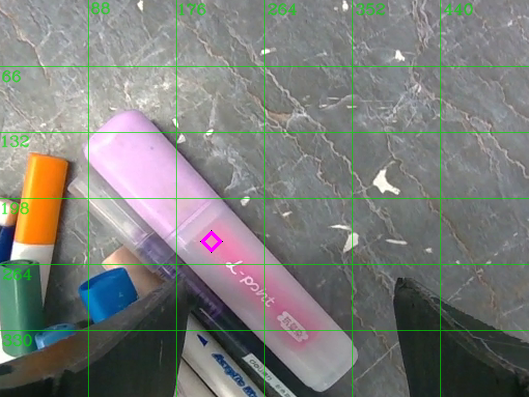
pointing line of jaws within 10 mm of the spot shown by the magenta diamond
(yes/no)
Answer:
no
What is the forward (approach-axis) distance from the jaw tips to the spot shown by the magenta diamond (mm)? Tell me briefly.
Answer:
Still 11 mm.
